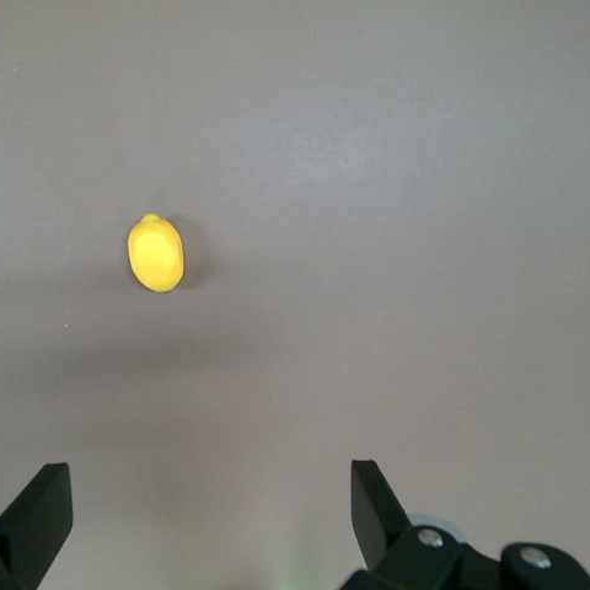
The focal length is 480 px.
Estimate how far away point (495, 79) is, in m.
0.54
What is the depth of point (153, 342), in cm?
60.8
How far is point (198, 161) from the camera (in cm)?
56.3
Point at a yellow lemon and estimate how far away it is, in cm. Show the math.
Location: (156, 257)
Edge pixels: (151, 213), (160, 291)
Apparent span = √((160 - 151)² + (291 - 213)²) = 79 px
True span ≈ 9.0 cm
Distance = focal length × true span / apparent span = 480 × 9.0 / 79 = 54.7 cm
